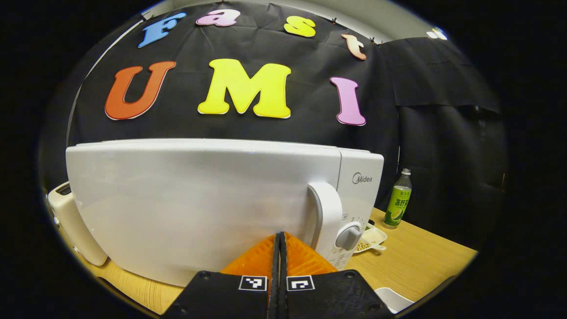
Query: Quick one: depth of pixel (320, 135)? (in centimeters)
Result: 63.7 centimeters.
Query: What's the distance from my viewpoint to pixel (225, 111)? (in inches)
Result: 20.5 inches.
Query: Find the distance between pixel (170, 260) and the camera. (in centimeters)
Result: 10.3 centimeters.
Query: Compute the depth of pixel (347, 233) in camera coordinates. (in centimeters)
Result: 15.9 centimeters.
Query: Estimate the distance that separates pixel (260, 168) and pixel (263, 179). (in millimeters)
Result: 11 millimeters.
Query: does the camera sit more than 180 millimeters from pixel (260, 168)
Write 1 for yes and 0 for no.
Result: 0
